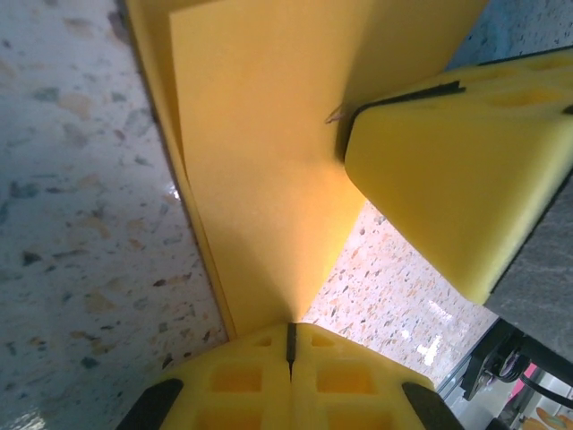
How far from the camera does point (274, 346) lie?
7.7 centimetres

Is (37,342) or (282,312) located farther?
(282,312)

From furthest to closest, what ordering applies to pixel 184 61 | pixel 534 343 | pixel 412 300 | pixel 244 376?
pixel 534 343, pixel 412 300, pixel 244 376, pixel 184 61

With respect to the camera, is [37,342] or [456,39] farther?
[456,39]

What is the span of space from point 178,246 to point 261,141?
24 mm

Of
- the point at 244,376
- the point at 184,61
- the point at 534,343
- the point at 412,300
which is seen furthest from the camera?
the point at 534,343

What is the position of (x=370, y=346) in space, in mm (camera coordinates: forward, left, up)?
(137, -33, -52)

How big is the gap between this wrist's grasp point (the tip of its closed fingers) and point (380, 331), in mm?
58

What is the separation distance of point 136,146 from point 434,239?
0.053m

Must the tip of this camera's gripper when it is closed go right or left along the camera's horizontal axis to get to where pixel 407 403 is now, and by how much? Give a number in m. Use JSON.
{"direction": "right", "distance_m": 0.018}

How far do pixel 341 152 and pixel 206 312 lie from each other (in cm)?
4.5

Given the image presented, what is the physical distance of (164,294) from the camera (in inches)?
2.51

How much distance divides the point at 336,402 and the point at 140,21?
0.063 metres

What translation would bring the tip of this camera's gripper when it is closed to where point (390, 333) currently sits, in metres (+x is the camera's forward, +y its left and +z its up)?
(0.053, -0.043, -0.016)

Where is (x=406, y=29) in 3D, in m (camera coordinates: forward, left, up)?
(0.075, -0.026, 0.040)

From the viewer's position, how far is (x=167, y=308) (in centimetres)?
6.6

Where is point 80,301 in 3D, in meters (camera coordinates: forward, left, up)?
(0.054, 0.032, -0.014)

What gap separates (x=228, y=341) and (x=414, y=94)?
0.068 meters

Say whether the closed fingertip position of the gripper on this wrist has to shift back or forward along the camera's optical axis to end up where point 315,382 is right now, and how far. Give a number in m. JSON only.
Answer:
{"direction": "back", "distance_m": 0.029}

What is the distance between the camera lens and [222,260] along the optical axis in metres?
0.068

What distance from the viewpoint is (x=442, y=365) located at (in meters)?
0.234

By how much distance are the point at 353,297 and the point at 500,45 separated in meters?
0.093

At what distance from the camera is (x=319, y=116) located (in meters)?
0.070

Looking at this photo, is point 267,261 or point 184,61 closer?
point 184,61

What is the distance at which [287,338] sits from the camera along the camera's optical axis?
0.261 feet

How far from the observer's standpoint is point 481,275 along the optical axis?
60 millimetres

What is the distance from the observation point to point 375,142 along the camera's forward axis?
6.9cm
